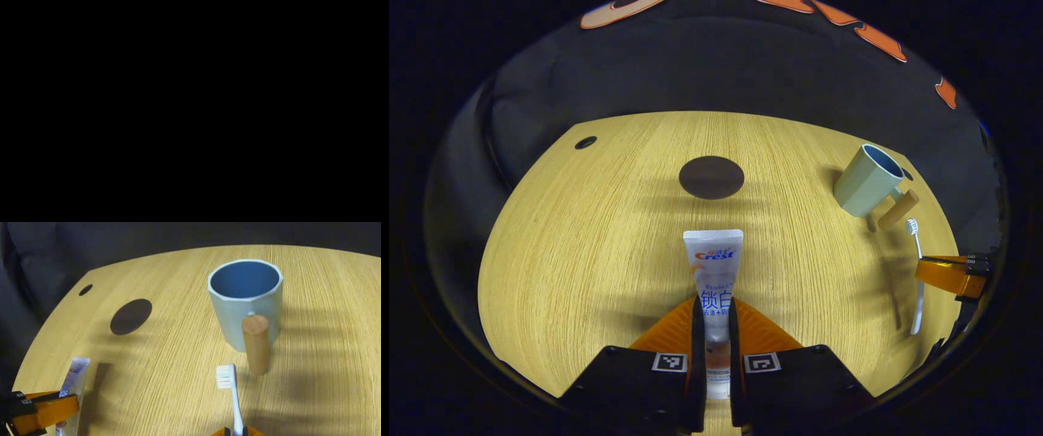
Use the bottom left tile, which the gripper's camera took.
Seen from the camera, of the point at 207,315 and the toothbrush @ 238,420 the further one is the point at 207,315.
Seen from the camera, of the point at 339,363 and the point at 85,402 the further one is the point at 85,402.
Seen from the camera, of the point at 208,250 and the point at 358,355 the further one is the point at 208,250.
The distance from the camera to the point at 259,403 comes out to 19.4 cm.
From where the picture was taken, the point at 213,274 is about 21.6 cm away.
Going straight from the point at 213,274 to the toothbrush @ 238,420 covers 17.3 cm.
